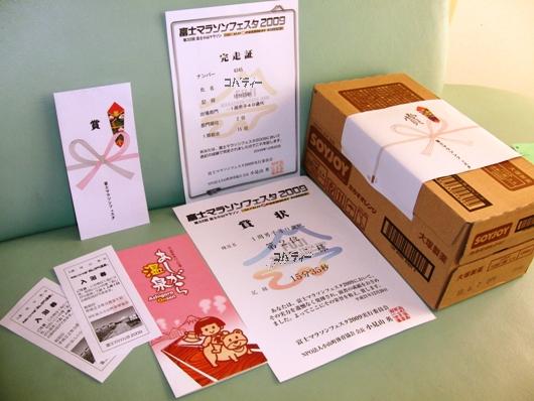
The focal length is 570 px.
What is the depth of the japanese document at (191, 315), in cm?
64.0
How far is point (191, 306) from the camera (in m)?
0.638
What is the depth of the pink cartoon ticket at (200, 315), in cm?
64.0
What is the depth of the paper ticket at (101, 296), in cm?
63.4
